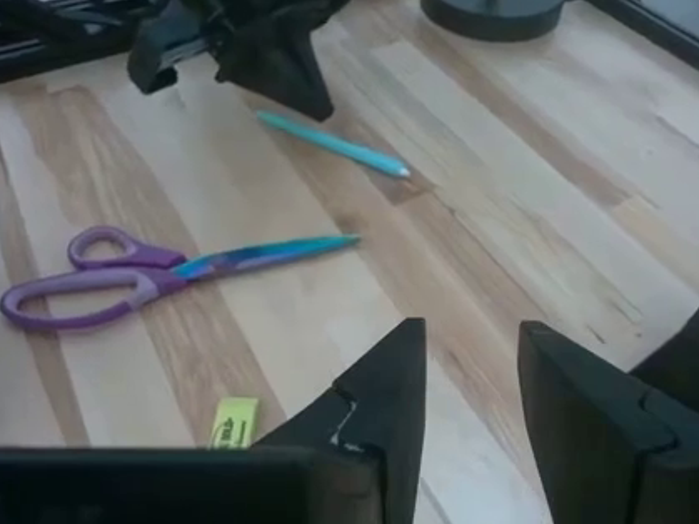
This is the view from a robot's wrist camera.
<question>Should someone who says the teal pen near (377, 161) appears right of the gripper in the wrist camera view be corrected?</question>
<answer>Yes.</answer>
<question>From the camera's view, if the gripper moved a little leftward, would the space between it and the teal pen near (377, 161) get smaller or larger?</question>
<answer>Smaller.</answer>
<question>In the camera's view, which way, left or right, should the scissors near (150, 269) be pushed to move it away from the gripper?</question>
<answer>Left.</answer>
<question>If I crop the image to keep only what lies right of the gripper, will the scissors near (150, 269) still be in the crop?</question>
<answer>No.</answer>
